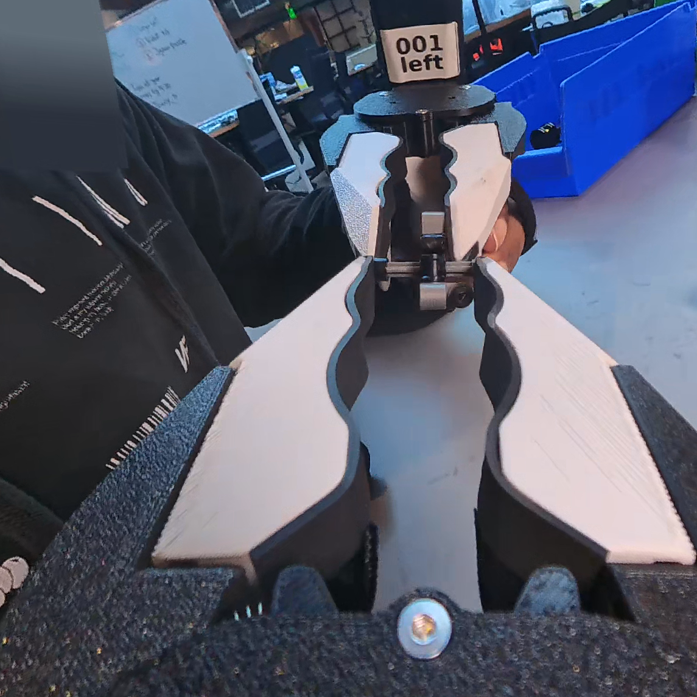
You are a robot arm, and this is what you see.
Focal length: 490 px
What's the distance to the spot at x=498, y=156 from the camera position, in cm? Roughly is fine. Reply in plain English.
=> It's roughly 18 cm from the lens.
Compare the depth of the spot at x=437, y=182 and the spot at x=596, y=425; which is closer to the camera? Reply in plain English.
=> The spot at x=596, y=425 is nearer.
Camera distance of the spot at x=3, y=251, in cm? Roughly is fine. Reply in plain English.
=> 23 cm or so.
